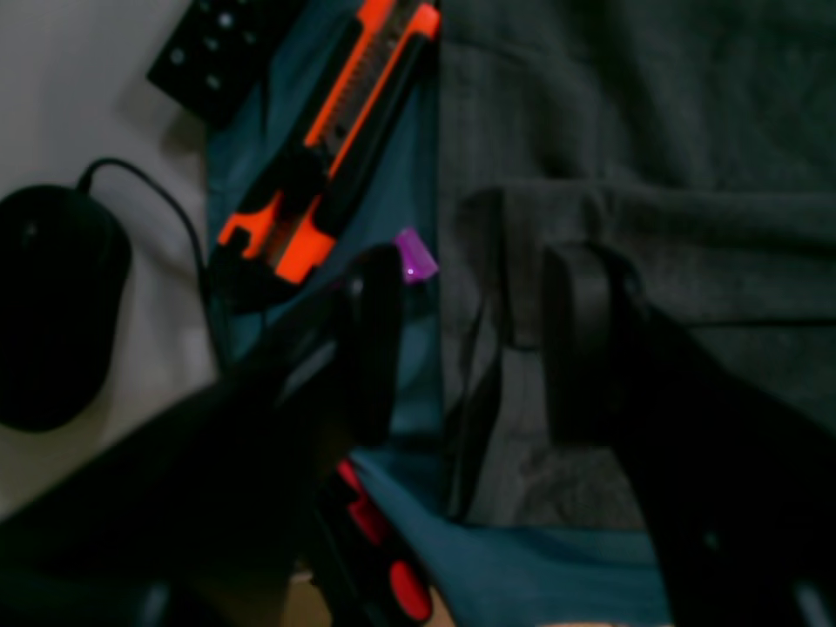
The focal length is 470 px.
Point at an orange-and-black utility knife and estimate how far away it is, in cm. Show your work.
Position in the image: (287, 223)
Edges: (292, 131), (369, 179)
Apparent size = √((369 − 292)² + (179 − 131)²) = 91 px
True size ≈ 3.6 cm
Distance = focal length × true size ÷ apparent size = 470 × 3.6 ÷ 91 = 18.6 cm
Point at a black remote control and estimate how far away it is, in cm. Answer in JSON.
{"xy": [210, 66], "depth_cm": 19.7}
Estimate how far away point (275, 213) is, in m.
0.19
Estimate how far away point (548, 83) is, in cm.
19.9
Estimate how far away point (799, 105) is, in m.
0.19
